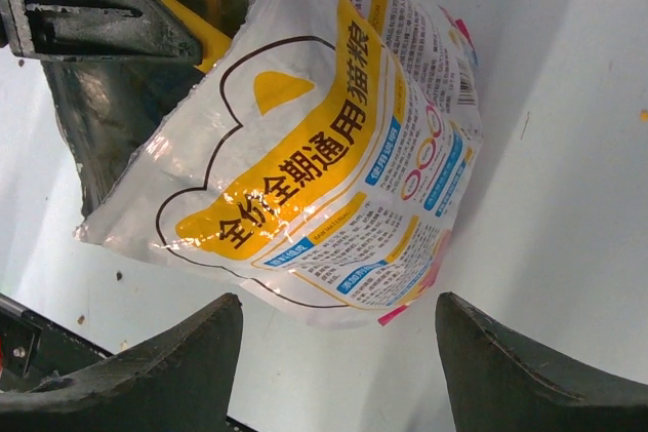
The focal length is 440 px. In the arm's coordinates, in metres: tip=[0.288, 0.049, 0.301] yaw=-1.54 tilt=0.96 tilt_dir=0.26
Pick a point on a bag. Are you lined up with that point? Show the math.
Bag: at (288, 190)
Spot straight below the gripper: (417, 280)
Error right in the picture ≈ -0.035 m
Error up in the picture ≈ 0.045 m
Picture right, in the arm's axes = (cos(yaw), sin(yaw)) = (cos(-1.54), sin(-1.54)) = (0.031, -1.000)
Picture up, in the arm's axes = (-sin(yaw), cos(yaw)) = (1.000, 0.031)
Move = error right × picture right + error up × picture up = -0.035 × (0.031, -1.000) + 0.045 × (1.000, 0.031) = (0.044, 0.036) m
New position = tip + move = (0.288, 0.049) + (0.044, 0.036) = (0.332, 0.085) m
Length of the move = √(0.044² + 0.036²) = 0.057 m
Lined up (within 0.02 m)? 0.057 ≥ 0.02, so no
